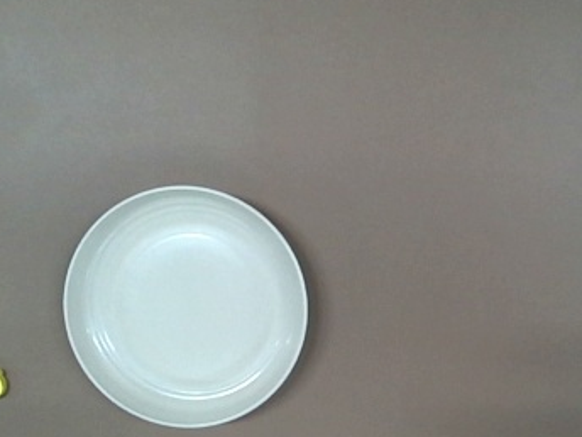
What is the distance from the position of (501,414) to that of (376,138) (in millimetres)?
256

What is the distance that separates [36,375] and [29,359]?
14 mm

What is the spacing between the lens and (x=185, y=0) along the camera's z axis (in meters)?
0.550

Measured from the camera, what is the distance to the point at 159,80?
0.555 metres

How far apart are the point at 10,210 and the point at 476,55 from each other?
1.333ft

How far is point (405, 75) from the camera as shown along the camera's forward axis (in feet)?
1.747

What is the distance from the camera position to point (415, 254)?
53.7 centimetres

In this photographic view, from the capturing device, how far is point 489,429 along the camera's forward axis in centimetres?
53.6

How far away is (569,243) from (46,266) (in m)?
0.439

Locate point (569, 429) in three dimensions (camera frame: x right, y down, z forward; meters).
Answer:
(0.238, 0.180, 0.528)

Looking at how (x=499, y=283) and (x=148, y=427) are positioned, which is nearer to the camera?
(x=499, y=283)

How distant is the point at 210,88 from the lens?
1.806ft

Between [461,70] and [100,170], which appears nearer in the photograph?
[461,70]

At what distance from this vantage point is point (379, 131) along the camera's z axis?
21.12 inches

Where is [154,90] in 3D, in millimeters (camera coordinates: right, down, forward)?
(-110, -103, 556)

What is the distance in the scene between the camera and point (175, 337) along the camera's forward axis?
0.559 metres

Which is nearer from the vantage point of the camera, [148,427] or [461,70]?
[461,70]

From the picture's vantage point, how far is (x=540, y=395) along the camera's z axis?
530 mm

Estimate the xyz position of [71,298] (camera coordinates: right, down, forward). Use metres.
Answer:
(-0.176, 0.066, 0.547)

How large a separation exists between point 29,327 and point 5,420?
0.087m

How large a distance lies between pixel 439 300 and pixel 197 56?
28.2 cm
